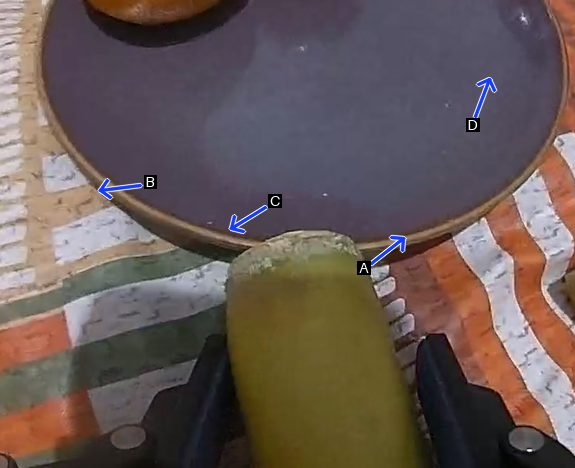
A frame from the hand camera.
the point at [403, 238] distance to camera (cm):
12
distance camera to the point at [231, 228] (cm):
12
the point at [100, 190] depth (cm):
14
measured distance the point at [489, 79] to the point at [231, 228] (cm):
11
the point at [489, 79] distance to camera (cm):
16
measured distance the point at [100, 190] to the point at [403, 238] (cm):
9
